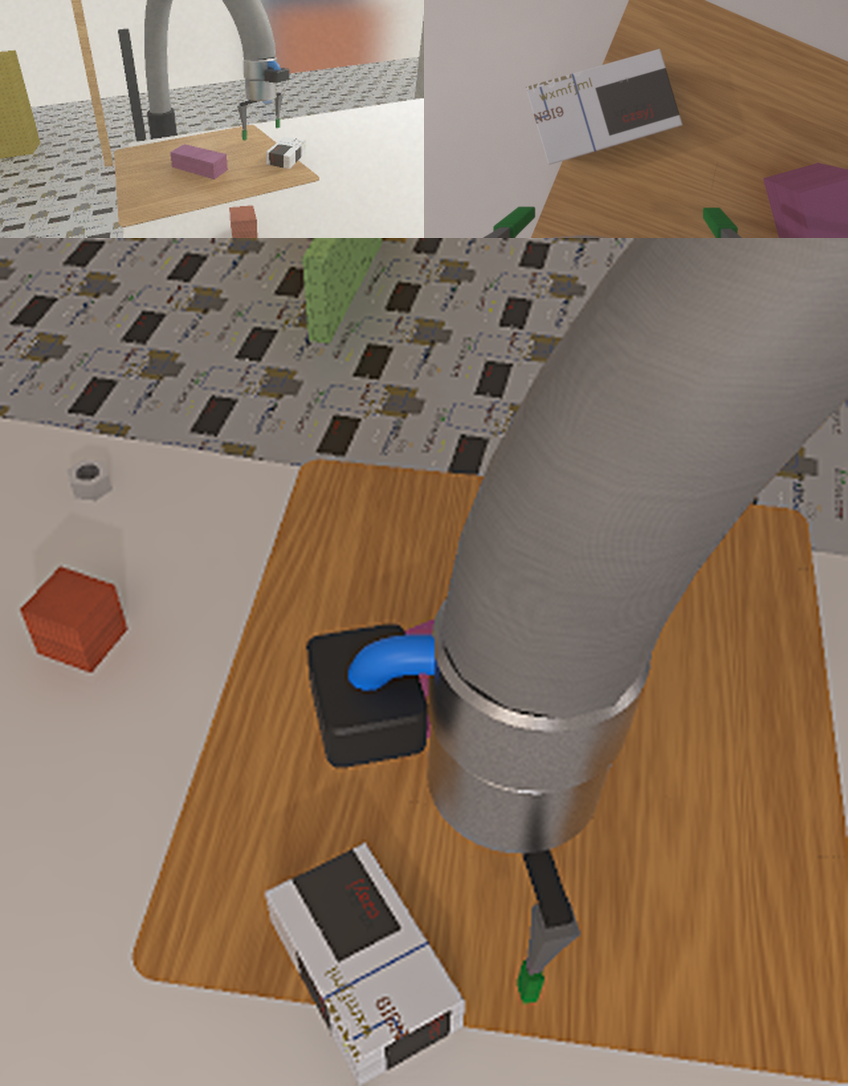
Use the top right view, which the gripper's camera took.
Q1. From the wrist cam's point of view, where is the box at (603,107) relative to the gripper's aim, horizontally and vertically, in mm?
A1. left 11mm, up 64mm

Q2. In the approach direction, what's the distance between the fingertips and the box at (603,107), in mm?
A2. roughly 17mm

